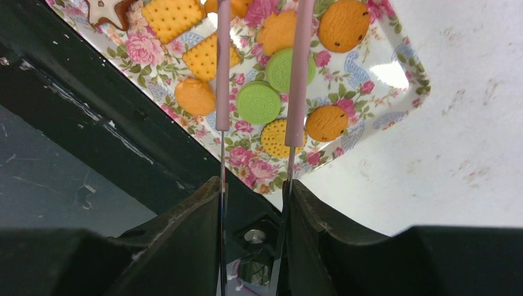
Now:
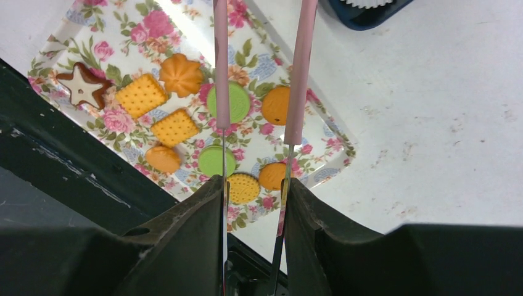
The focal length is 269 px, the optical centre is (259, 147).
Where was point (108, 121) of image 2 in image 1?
[131, 49]
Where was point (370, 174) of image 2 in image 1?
[439, 123]
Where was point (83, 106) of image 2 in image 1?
[103, 28]
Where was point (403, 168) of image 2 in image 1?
[480, 115]
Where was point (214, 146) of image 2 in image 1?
[256, 82]
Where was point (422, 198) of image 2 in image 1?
[498, 156]
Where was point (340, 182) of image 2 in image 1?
[402, 133]
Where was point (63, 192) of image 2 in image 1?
[78, 144]
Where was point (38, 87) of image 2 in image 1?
[51, 0]
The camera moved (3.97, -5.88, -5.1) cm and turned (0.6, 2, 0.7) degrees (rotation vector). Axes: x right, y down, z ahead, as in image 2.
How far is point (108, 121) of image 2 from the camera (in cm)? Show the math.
Match in image 1: (131, 49)
Lens distortion: small
With the camera's turn undone = (131, 49) rotated by (-0.6, -2, -0.7) degrees = (119, 52)
Shift in y = 52 − 121 = -69 px
Pixels from centre = 52 − 147 = -95 px
Depth = (focal length × move down − pixels from centre × move ahead) ÷ shift = (269 × (-5.88) − (-95) × (-5.1)) ÷ (-69) = (-1581.72 − 484.5) ÷ (-69) = -2066.22 ÷ (-69) = 29.9 cm
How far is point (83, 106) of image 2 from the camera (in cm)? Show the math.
Match in image 1: (103, 28)
Lens distortion: small
With the camera's turn undone = (103, 28) rotated by (-0.6, -2, -0.7) degrees = (89, 31)
Shift in y = 31 − 106 = -75 px
Pixels from centre = 31 − 147 = -116 px
Depth = (focal length × move down − pixels from centre × move ahead) ÷ shift = (269 × (-5.88) − (-116) × (-5.1)) ÷ (-75) = (-1581.72 − 591.6) ÷ (-75) = -2173.32 ÷ (-75) = 29.0 cm
